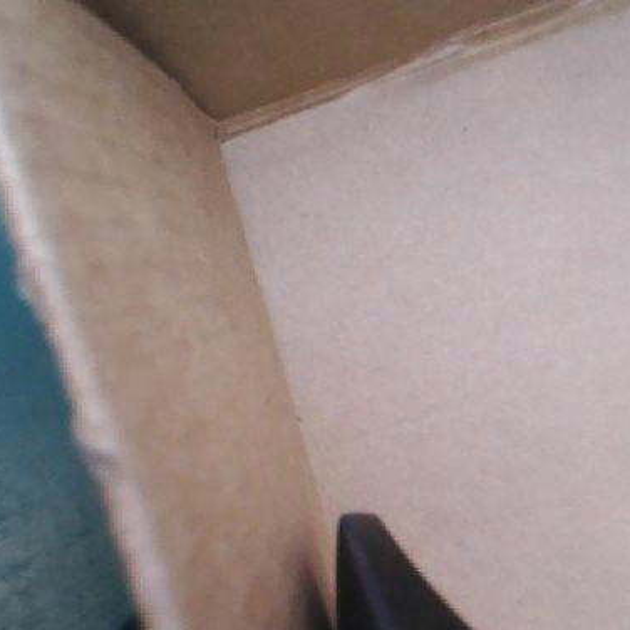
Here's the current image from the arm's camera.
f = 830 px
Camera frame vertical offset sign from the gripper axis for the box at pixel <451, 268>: up
